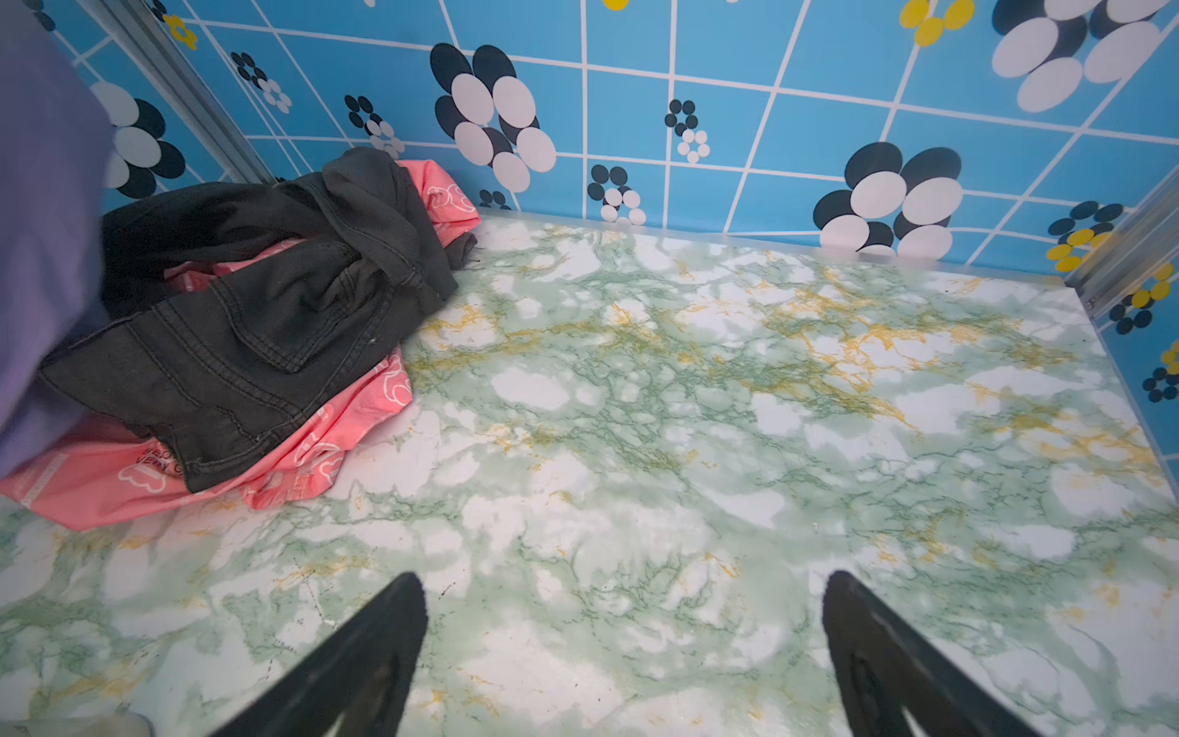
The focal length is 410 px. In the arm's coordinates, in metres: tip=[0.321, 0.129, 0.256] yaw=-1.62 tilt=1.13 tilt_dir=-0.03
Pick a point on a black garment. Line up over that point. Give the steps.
Black garment: at (218, 366)
Spot straight below the gripper: (630, 664)
Error right in the image ≈ -0.316 m
Error up in the image ≈ 0.176 m
Image right, in the arm's axes = (cos(yaw), sin(yaw)) = (cos(-1.62), sin(-1.62)) = (-0.049, -0.999)
Image up, in the arm's axes = (-sin(yaw), cos(yaw)) = (0.999, -0.049)
Move = error right × image right + error up × image up = -0.316 × (-0.049, -0.999) + 0.176 × (0.999, -0.049) = (0.191, 0.307) m
Goal = tip + move = (0.321, 0.129) + (0.191, 0.307) = (0.512, 0.436) m
Distance to move = √(0.191² + 0.307²) = 0.362 m
Already lined up (within 0.02 m)? 0.362 ≥ 0.02, so no
